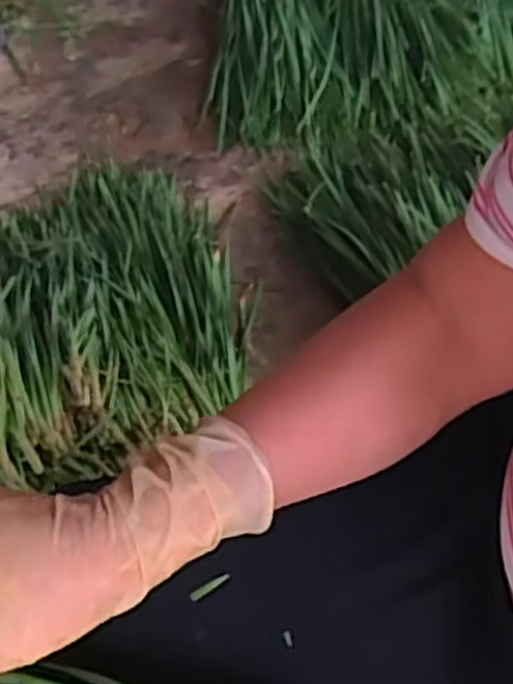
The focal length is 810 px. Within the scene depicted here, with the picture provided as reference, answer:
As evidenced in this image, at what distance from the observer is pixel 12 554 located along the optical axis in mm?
303

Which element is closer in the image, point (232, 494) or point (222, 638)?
point (232, 494)

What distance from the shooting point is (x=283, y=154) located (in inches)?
42.79

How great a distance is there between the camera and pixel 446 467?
1.397 feet

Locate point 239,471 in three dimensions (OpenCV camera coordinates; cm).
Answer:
(-0.7, 5.5, 34.5)

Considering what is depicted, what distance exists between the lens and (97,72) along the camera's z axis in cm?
121.8

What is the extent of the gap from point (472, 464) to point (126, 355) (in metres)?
0.437

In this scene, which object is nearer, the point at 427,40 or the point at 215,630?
the point at 215,630

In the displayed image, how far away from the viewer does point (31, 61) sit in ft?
4.060

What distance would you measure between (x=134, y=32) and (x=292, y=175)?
0.414m

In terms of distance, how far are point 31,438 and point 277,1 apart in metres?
0.833

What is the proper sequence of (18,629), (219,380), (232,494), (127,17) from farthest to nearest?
(127,17), (219,380), (232,494), (18,629)

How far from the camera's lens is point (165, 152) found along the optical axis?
112.4 centimetres

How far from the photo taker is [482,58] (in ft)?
3.610

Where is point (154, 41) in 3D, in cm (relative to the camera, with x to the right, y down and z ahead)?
(-15.6, -46.3, 126.4)

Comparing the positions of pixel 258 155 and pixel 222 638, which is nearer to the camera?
pixel 222 638

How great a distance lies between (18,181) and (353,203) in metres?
0.455

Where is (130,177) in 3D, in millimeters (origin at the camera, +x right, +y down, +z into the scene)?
(-166, -216, 1080)

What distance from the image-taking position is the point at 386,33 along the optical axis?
1146mm

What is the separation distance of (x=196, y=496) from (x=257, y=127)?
0.841m

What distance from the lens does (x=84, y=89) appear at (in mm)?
1193

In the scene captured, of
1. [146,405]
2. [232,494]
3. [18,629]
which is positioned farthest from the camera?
[146,405]

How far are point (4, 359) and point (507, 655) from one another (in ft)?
1.501
